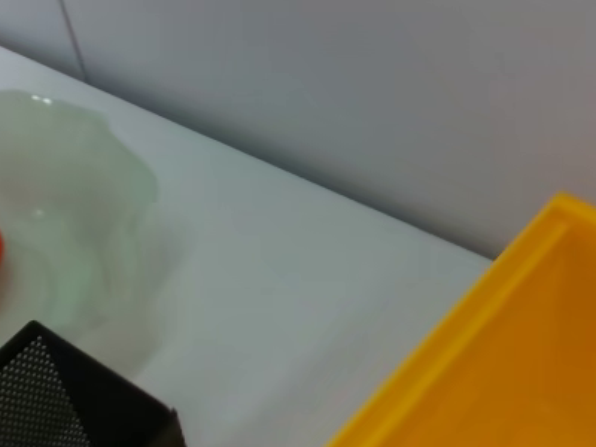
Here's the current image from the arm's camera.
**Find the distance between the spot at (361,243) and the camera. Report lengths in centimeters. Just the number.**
49.0

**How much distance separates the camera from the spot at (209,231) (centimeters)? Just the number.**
50.5

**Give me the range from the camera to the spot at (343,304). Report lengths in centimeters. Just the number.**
46.2

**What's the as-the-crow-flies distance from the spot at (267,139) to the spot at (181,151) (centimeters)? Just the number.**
5.4

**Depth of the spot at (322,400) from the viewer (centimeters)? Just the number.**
42.3

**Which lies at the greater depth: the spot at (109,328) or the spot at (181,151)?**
spot at (181,151)

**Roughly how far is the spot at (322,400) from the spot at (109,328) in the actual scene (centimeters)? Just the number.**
11.8

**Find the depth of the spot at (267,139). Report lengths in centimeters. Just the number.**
54.7

